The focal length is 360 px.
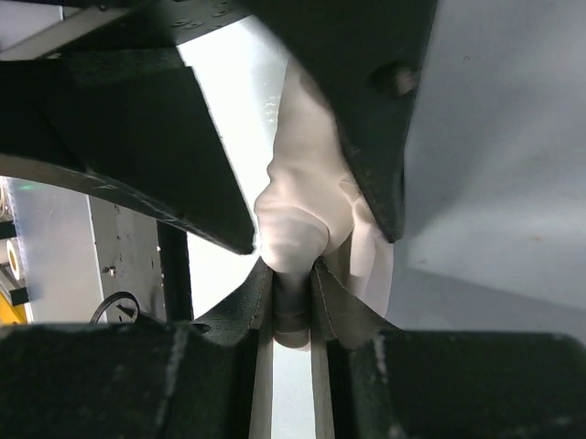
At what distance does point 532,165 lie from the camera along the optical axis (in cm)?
10.0

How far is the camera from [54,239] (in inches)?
17.20

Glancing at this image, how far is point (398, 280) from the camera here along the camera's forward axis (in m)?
0.135

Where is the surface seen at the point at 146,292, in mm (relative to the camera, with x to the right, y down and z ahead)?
(-121, 56, 284)

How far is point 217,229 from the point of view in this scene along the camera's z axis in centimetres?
12.9

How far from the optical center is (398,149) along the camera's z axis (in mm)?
86

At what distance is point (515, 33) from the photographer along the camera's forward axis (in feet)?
0.318

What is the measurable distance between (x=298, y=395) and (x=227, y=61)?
0.571ft

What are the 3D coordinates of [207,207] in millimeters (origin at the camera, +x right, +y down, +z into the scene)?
(-31, -5, 125)

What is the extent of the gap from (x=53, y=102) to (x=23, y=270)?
2.257 ft

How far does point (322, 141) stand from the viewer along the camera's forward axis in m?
0.118

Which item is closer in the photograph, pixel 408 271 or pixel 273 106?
pixel 408 271

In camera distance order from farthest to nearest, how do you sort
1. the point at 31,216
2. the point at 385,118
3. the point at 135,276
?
the point at 31,216
the point at 135,276
the point at 385,118

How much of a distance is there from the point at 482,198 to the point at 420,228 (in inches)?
0.89

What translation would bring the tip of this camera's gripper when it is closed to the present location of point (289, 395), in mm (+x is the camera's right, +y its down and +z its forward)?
(-3, 76, 41)

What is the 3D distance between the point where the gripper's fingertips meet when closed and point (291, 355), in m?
0.062

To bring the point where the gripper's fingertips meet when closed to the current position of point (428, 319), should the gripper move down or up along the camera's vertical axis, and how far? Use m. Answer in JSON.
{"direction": "down", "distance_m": 0.019}

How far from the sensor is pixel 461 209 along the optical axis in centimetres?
11.5

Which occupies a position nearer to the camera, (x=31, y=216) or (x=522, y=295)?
(x=522, y=295)

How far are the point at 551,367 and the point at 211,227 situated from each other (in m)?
0.109

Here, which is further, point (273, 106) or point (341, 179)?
point (273, 106)

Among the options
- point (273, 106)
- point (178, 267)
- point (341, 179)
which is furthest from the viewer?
point (178, 267)

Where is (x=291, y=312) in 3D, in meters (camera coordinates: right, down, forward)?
(-0.002, 0.031, 0.124)

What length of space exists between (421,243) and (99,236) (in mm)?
297

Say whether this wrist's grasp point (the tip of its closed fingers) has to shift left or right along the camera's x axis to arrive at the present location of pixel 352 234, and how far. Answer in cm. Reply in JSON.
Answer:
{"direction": "right", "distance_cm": 2.2}

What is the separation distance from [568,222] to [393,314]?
0.067 metres

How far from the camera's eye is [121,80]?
9.9 cm
